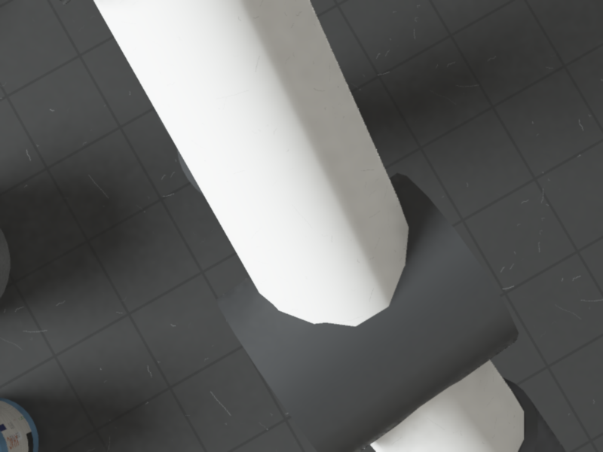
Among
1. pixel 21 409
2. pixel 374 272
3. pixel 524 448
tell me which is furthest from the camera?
pixel 21 409

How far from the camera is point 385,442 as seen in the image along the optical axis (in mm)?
374

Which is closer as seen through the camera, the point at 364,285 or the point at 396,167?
the point at 364,285

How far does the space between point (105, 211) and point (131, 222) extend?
1.9cm

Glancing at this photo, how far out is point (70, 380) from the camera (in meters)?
0.768

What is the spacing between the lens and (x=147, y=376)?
768 mm

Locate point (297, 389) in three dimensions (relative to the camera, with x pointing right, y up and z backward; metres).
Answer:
(-0.001, -0.046, -0.333)

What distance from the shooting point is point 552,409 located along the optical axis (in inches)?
30.21

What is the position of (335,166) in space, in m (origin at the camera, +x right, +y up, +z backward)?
(0.009, 0.015, -0.309)

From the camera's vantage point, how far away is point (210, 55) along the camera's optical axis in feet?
0.926

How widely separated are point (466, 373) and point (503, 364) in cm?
42.2

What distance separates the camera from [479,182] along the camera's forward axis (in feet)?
2.549

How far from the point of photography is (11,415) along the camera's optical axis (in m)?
0.731

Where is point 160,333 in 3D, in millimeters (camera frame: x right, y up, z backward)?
(-91, -70, -770)

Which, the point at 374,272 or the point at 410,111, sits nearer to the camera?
the point at 374,272

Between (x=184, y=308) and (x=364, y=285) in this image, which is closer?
(x=364, y=285)

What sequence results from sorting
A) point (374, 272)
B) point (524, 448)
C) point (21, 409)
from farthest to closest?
1. point (21, 409)
2. point (524, 448)
3. point (374, 272)

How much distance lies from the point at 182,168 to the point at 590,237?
0.883 feet

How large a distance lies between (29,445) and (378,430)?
17.37 inches

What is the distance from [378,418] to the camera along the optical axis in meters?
0.345

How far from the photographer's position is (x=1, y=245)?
0.757m

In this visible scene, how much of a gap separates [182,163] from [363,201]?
43.7 centimetres
